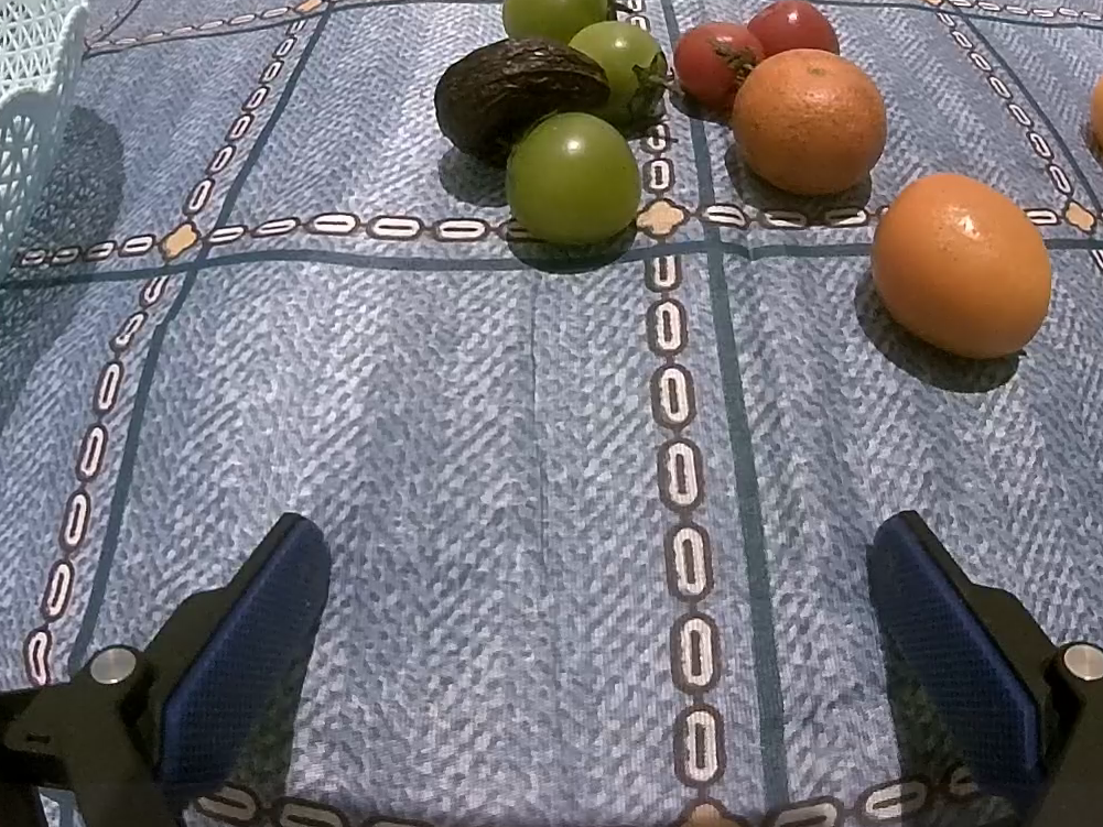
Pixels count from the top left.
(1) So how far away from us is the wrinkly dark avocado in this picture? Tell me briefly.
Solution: Estimated at 14.5 centimeters.
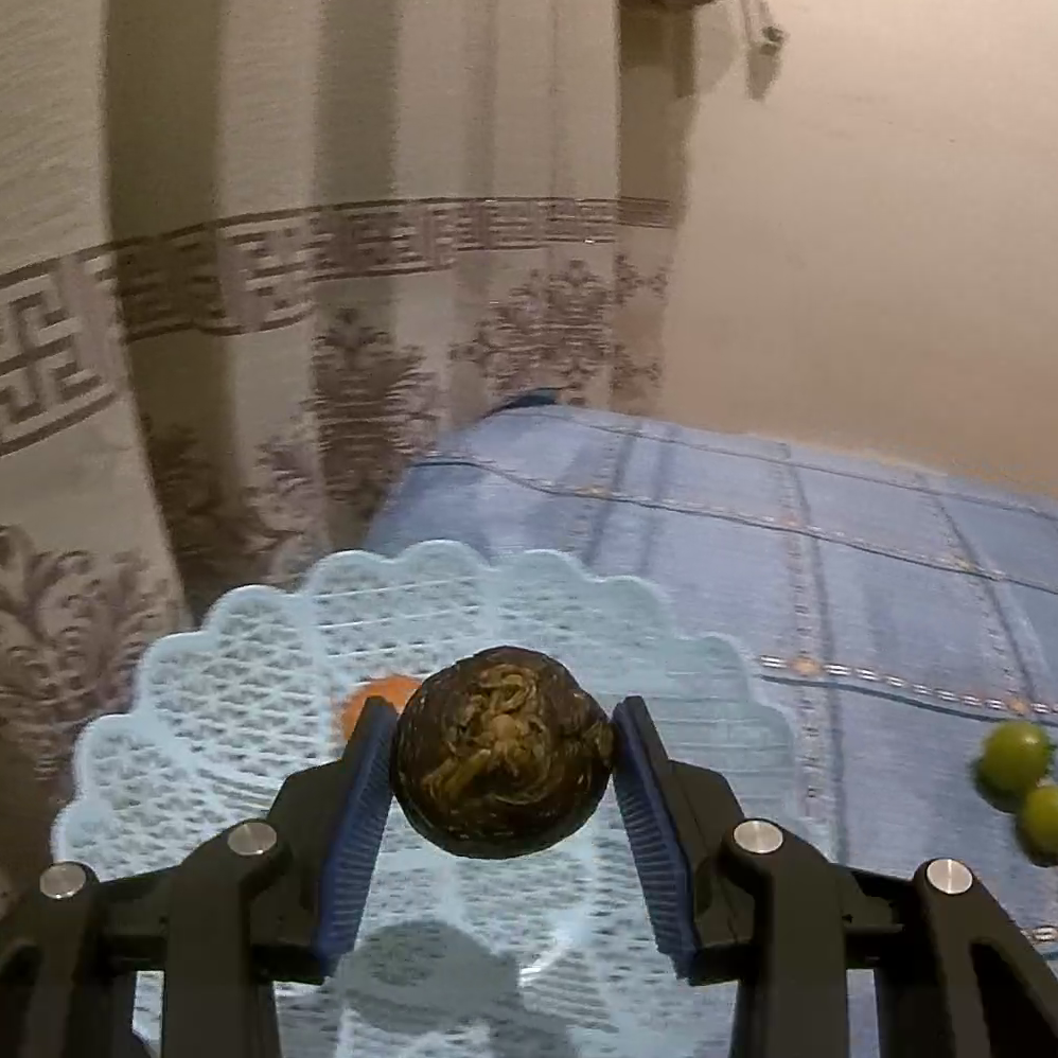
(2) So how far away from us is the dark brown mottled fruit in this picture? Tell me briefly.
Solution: Estimated at 10.4 centimeters.
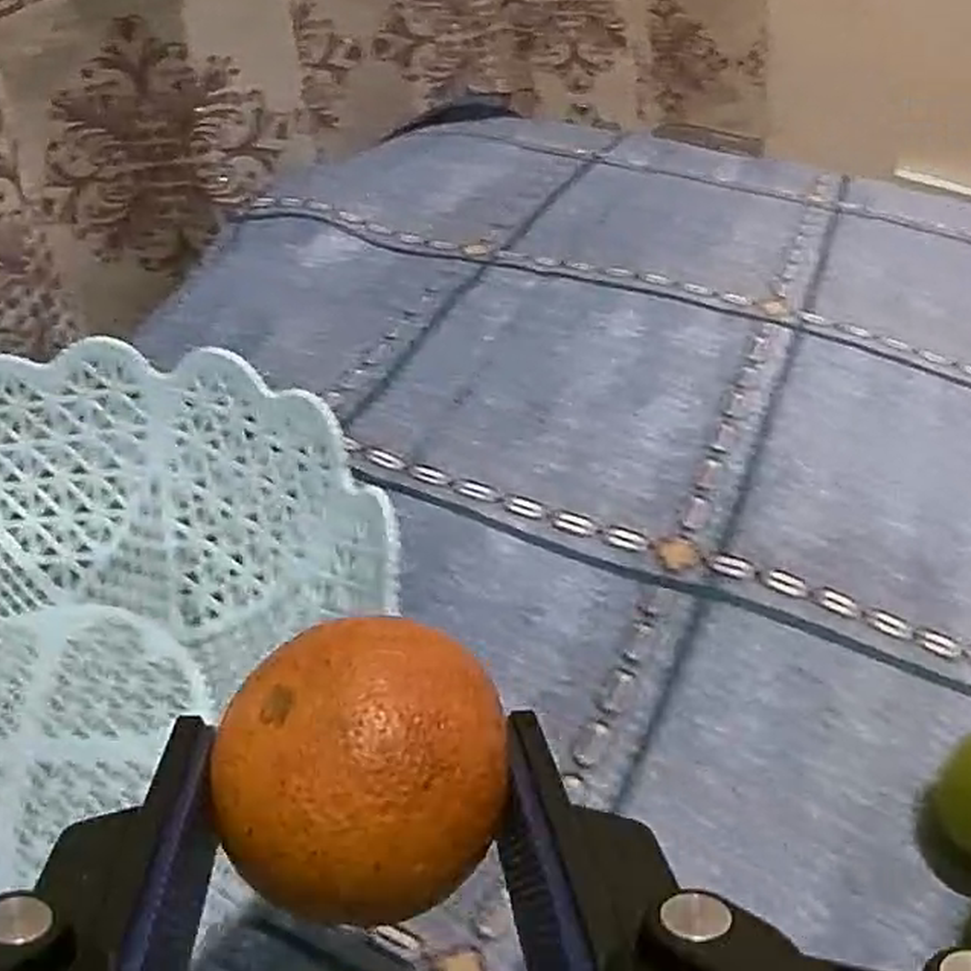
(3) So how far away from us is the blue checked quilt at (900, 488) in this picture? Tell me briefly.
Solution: Estimated at 25.4 centimeters.
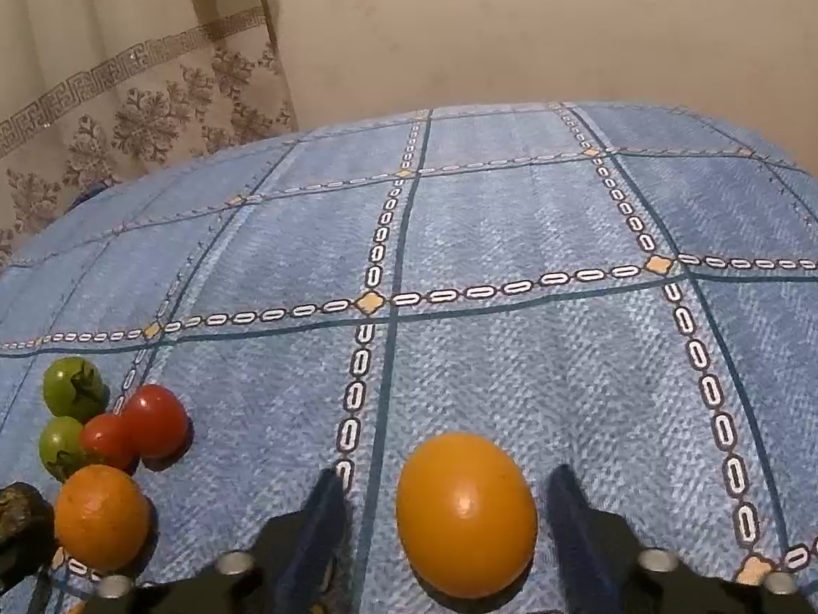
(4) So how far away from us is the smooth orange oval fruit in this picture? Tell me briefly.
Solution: Estimated at 9.6 centimeters.
